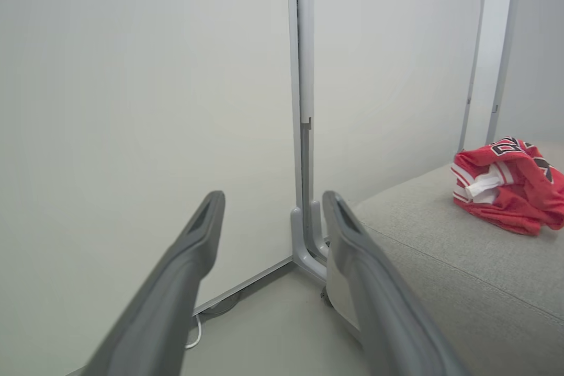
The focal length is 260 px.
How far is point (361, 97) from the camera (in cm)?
83.7
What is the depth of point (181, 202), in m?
0.568
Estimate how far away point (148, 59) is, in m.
0.464
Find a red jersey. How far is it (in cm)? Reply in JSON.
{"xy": [514, 185], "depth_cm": 38.5}
